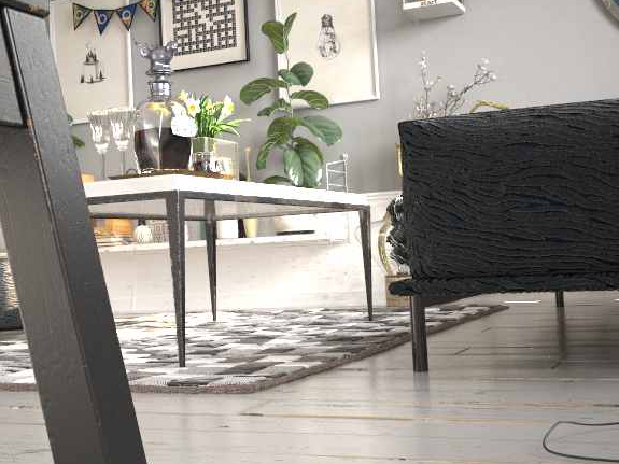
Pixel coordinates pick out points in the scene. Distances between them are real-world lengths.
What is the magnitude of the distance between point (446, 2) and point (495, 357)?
8.70ft

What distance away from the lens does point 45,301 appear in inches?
21.8

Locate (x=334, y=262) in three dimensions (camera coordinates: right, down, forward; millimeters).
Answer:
(134, 162, 5176)

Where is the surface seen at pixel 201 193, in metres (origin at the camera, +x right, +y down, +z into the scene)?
(-0.29, -0.10, 2.53)

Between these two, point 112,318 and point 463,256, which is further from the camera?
point 463,256

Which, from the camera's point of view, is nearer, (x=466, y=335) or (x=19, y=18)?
(x=19, y=18)

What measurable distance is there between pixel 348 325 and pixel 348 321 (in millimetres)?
231

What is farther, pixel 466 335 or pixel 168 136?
pixel 466 335

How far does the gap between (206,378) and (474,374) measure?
1.97 feet

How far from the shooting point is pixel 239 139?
540 cm

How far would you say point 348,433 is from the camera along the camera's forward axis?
1.53m

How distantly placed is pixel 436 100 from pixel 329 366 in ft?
8.99

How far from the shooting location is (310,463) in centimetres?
131

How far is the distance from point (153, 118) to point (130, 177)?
0.17 metres

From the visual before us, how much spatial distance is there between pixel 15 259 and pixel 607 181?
163 centimetres

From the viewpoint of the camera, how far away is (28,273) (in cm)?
56

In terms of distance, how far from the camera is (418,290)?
7.14 feet

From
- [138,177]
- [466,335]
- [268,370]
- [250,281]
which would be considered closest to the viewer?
[268,370]

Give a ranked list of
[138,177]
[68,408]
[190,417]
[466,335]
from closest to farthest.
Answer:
[68,408], [190,417], [138,177], [466,335]

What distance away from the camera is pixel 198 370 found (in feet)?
7.69

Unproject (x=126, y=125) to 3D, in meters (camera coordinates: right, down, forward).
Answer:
(-0.53, -0.31, 2.73)

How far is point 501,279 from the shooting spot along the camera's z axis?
6.92ft

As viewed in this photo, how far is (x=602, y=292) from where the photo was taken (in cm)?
461
